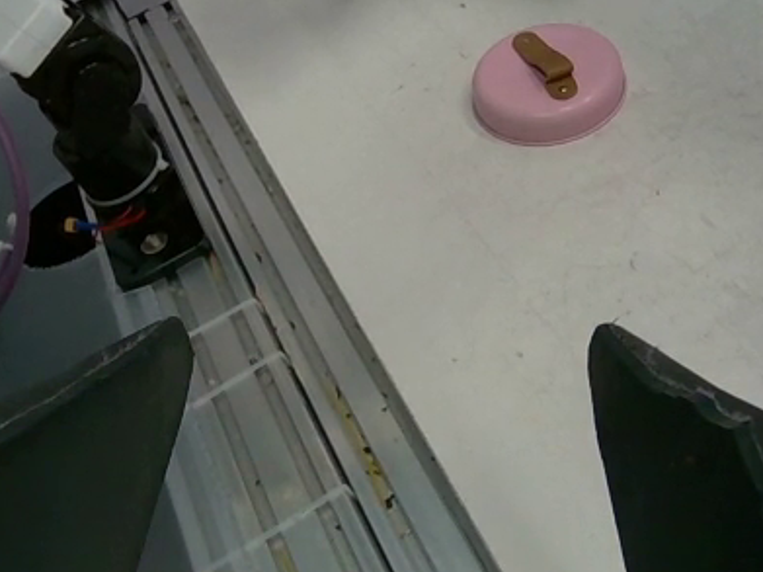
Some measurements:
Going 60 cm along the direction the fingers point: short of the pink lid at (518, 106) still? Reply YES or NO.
NO
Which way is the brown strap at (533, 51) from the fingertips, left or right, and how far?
right 8.5 cm
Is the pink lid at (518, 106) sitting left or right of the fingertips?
right
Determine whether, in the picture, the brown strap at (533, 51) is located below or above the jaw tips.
above
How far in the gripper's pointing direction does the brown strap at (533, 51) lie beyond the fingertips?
37.4 cm
